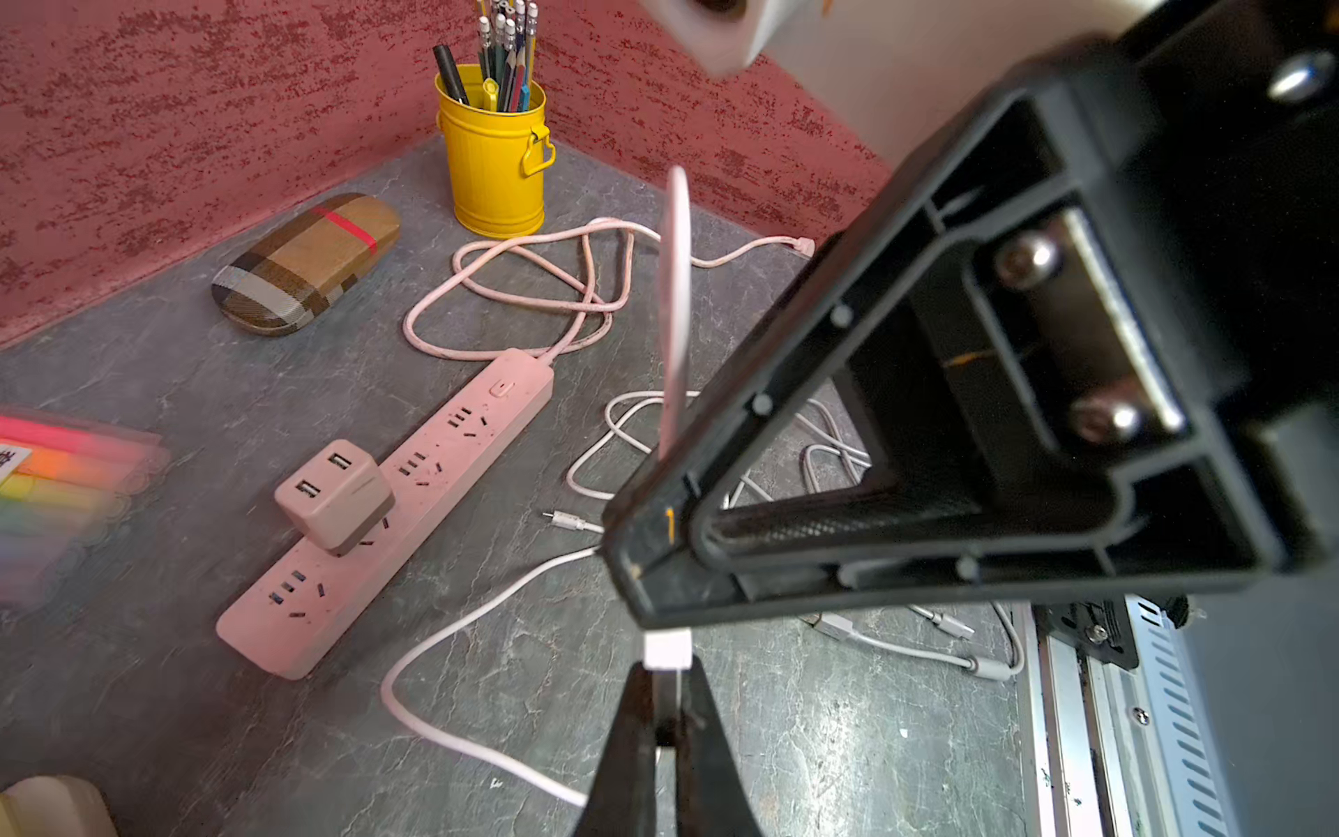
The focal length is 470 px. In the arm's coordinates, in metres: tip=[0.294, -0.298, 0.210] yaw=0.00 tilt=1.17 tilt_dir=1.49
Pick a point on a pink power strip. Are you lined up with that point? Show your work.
Pink power strip: at (304, 602)
Going straight down, the gripper lands at: (664, 681)
Offset right in the image ≈ -0.155 m
Offset up in the image ≈ 0.063 m
Image right, in the arm's axes = (cos(yaw), sin(yaw)) = (cos(0.00), sin(0.00)) = (1.000, 0.000)
Image up, in the arm's axes = (-sin(yaw), cos(yaw)) = (0.000, 1.000)
Move = offset right · image right + offset up · image up = -0.155 · (1.000, 0.000) + 0.063 · (0.000, 1.000) = (-0.155, 0.063) m
New position = tip + move = (0.294, -0.298) + (-0.155, 0.063) = (0.139, -0.235) m
Distance to move = √((-0.155)² + 0.063²) = 0.167 m
Lined up (within 0.02 m)? 0.167 ≥ 0.02, so no
